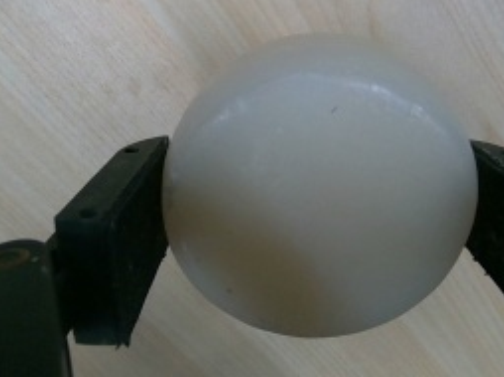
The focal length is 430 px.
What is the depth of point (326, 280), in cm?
8.3
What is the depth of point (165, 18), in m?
0.137
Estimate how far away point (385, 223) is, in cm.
8.0
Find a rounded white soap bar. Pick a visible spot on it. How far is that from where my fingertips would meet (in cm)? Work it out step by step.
Where the fingertips would meet: at (309, 163), depth ~ 11.2 cm
Rounded white soap bar: at (320, 191), depth ~ 7.8 cm
Ahead = object depth - fingertip depth = 7.8 - 11.2 = -3.4 cm
Right of the fingertips ~ -0.1 cm
Down from the fingertips ~ 0.3 cm
Total distance = sqrt(ahead**2 + right**2 + down**2) = sqrt((-3.4)**2 + (-0.1)**2 + 0.3**2) = 3.4 cm
